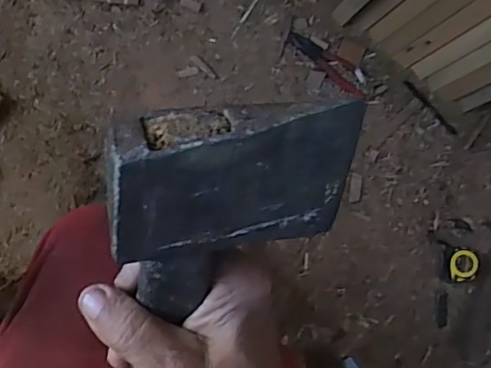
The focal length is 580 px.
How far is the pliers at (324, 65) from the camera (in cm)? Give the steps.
Edges: (291, 30), (365, 98)
True size across the line of sight ~ 20.1 cm
Size in the image = sqrt((365 - 291)**2 + (98 - 30)**2) = 100 px
Distance from the camera = focal length * true size / size in the image = 580 * 20.1 / 100 = 116.6 cm
